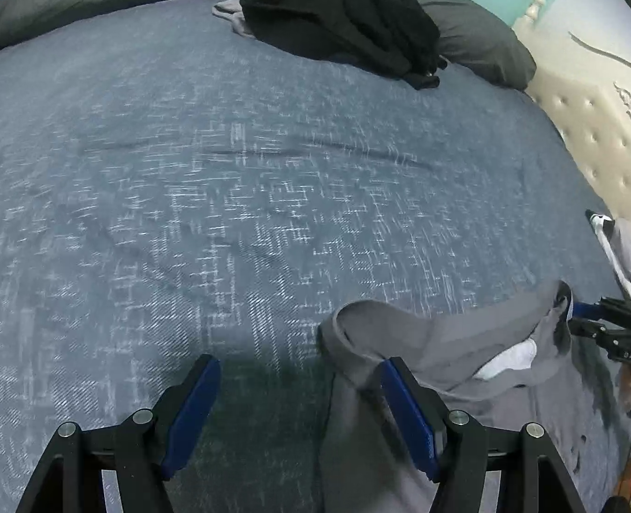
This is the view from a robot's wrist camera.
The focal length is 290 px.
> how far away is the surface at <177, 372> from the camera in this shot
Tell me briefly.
From where the picture was taken, the surface at <177, 372> is about 11.5cm away.
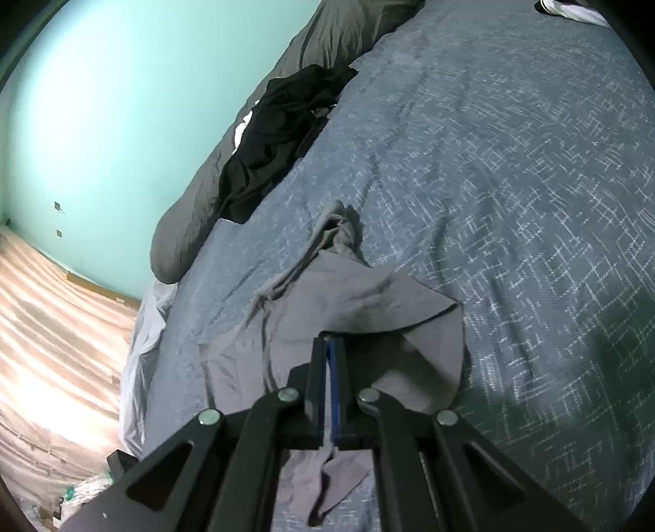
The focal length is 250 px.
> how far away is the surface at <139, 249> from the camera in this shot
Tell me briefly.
From where the picture was taken, the surface at <139, 249> is about 133.7cm away.
